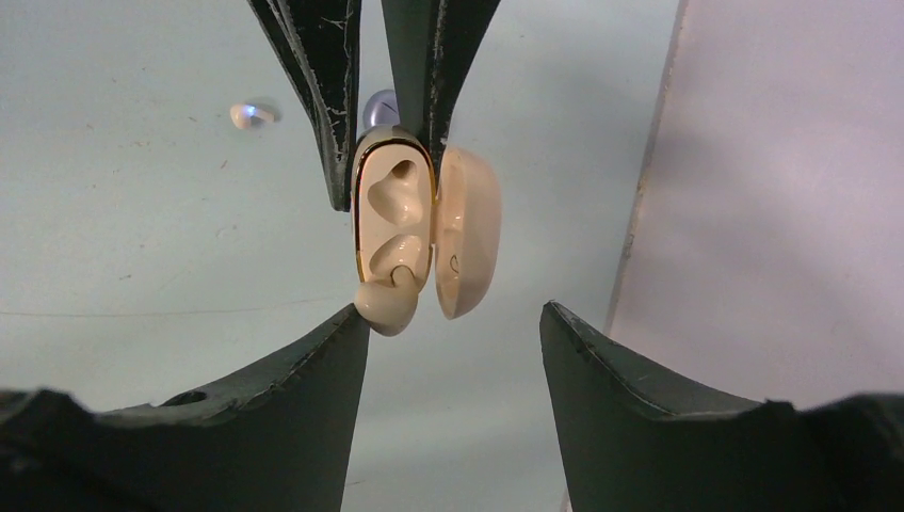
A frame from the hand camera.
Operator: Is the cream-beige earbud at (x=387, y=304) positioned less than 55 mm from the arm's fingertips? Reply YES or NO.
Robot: YES
